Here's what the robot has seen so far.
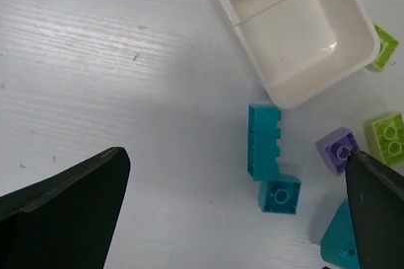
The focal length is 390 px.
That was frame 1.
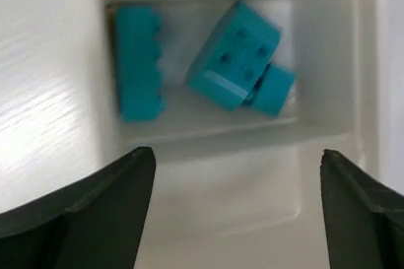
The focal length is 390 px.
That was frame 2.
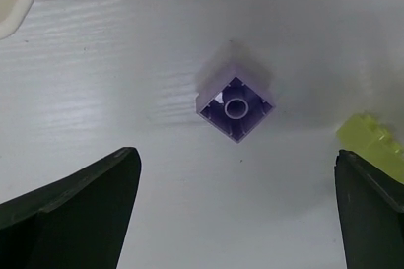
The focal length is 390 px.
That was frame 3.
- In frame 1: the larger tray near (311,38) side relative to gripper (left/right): Right
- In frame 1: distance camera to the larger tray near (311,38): 35.3 cm
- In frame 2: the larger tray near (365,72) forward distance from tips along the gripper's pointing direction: 6.7 cm
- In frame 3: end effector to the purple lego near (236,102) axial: 6.0 cm
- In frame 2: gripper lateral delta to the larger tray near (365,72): Right: 6.9 cm
